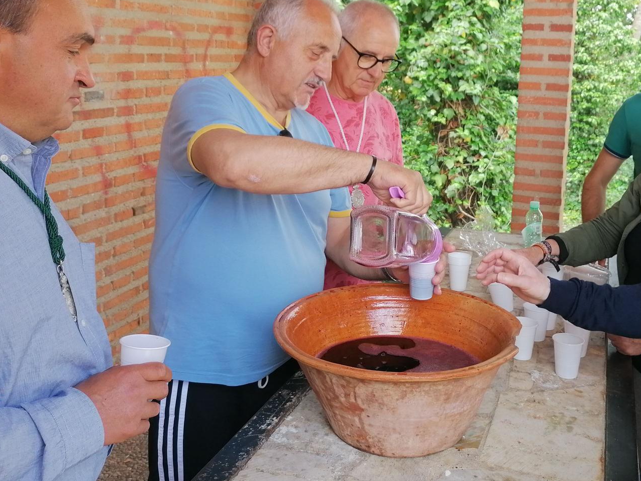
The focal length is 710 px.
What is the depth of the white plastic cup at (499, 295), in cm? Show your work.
Endpoints: (487, 288), (514, 302)
Actual size ≈ 10.6 cm
Size in pixels = √((514 − 487)² + (302 − 288)²) = 30 px
Distance = focal length × actual size ÷ size in pixels = 710 × 10.6 ÷ 30 = 250.9 cm
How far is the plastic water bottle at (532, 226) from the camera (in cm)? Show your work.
Endpoints: (531, 201), (532, 245)
Actual size ≈ 21.9 cm
Size in pixels = √((532 − 531)² + (245 − 201)²) = 44 px
Distance = focal length × actual size ÷ size in pixels = 710 × 21.9 ÷ 44 = 353.4 cm
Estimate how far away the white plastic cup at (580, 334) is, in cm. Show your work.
Endpoints: (564, 320), (586, 352)
Actual size ≈ 12.5 cm
Size in pixels = √((586 − 564)² + (352 − 320)²) = 39 px
Distance = focal length × actual size ÷ size in pixels = 710 × 12.5 ÷ 39 = 227.6 cm
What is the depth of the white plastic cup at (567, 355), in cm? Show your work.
Endpoints: (566, 332), (566, 379)
Actual size ≈ 13.4 cm
Size in pixels = 379 − 332 = 47 px
Distance = focal length × actual size ÷ size in pixels = 710 × 13.4 ÷ 47 = 202.4 cm
